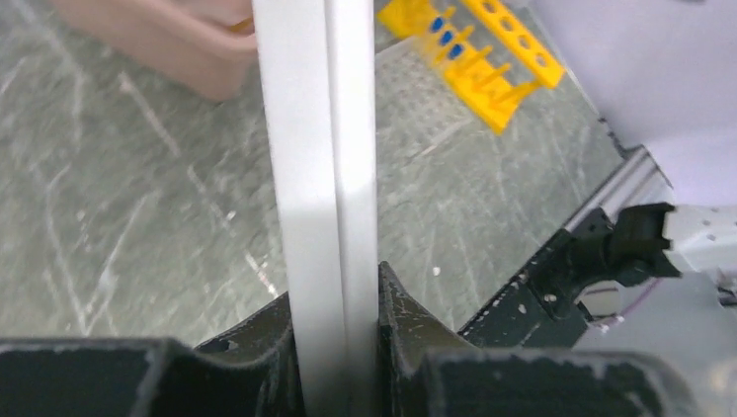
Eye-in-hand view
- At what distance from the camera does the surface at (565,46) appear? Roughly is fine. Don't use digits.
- Thirty inches
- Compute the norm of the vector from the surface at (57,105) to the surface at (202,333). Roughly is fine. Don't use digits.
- Ten inches
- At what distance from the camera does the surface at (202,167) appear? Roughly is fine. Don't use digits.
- Seventeen inches
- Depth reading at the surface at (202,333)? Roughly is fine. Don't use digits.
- Sixteen inches
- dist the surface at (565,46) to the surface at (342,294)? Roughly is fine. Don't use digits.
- Thirty-two inches
